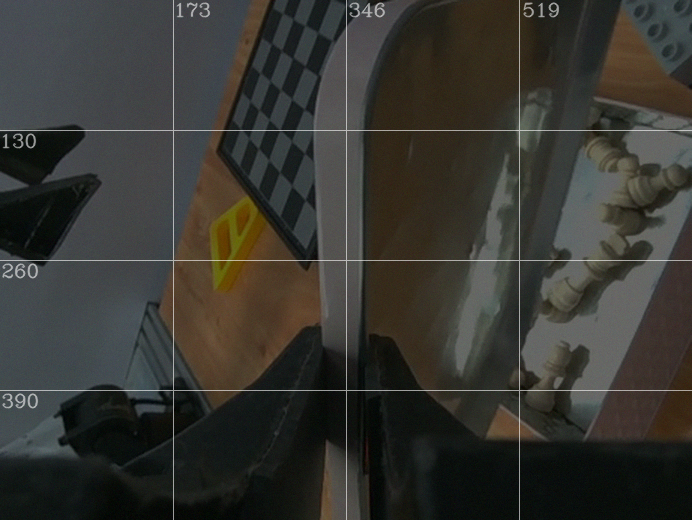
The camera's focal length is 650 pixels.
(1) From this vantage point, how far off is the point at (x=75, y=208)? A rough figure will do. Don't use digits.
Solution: fifty-five centimetres
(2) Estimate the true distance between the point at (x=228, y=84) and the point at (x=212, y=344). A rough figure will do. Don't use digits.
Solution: thirty-seven centimetres
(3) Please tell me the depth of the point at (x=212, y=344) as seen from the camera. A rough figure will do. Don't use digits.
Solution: eighty-one centimetres
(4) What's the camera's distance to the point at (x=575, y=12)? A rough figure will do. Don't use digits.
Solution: twenty centimetres
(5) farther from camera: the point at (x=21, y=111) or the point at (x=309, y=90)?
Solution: the point at (x=21, y=111)
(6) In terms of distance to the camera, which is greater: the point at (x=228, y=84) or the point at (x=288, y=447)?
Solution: the point at (x=228, y=84)
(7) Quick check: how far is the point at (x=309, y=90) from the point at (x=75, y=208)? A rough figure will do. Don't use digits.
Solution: twenty-five centimetres
